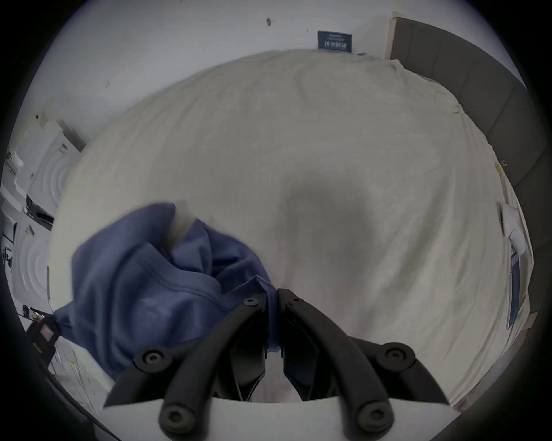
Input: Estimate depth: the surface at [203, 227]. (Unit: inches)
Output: Looks like 6.2 inches.
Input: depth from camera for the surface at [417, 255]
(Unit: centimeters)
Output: Roughly 12.3 centimeters.
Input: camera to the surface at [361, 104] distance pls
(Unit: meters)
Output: I'd estimate 0.208 meters.
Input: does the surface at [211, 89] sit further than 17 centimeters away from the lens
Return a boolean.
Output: True
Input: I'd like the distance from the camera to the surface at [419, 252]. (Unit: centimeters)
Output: Estimated at 12.3 centimeters.
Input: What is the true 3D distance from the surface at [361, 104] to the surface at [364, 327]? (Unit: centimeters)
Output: Around 31.6 centimeters.
